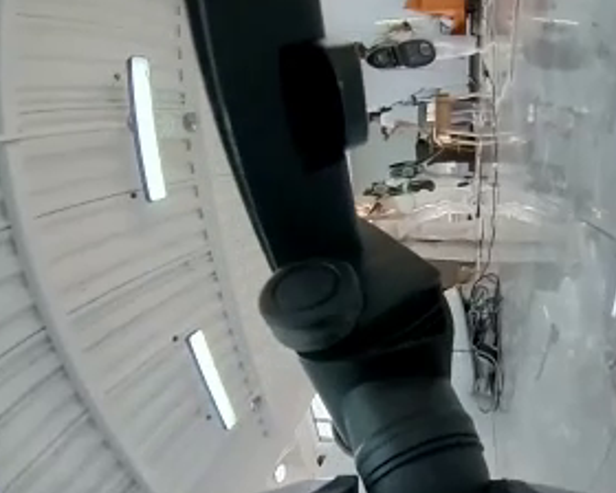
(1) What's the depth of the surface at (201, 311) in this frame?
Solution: Roughly 3.748 m.
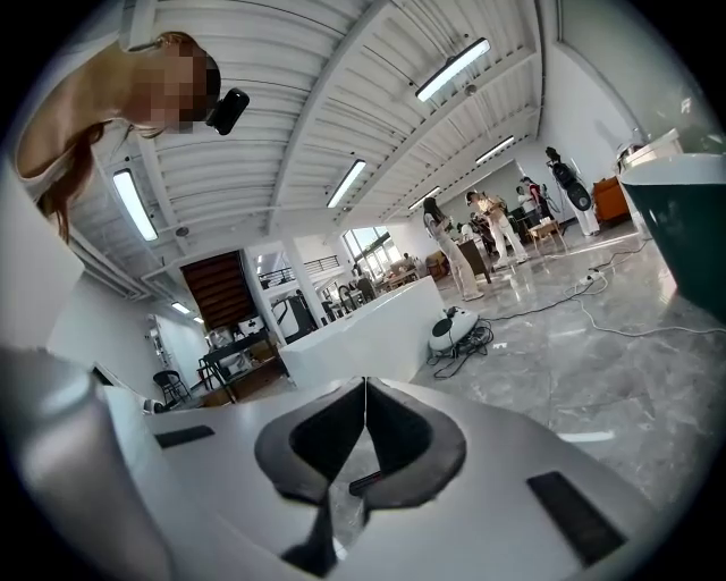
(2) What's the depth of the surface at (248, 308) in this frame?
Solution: Roughly 4.145 m.
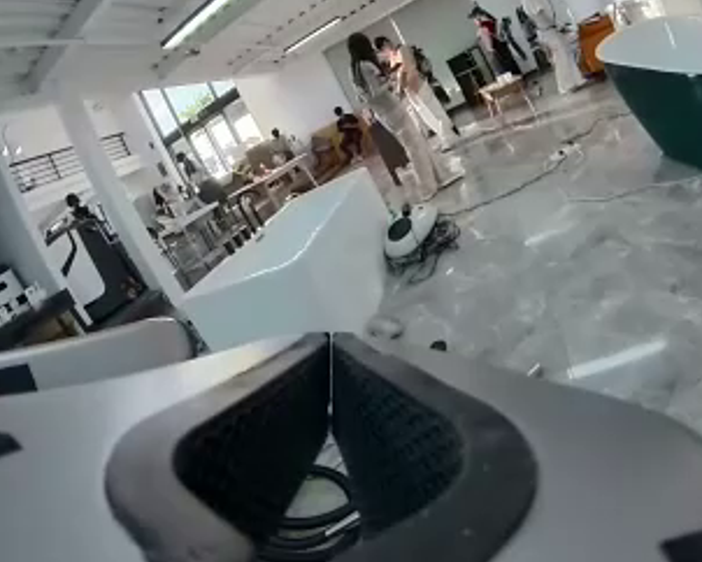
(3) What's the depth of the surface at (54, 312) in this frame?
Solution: Roughly 2.187 m.
